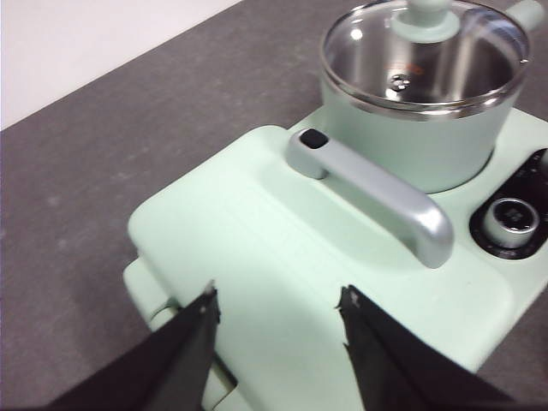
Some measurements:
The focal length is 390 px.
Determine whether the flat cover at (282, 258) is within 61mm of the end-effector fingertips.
no
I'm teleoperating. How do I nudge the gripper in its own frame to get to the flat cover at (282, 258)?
right 1mm, down 59mm, forward 138mm
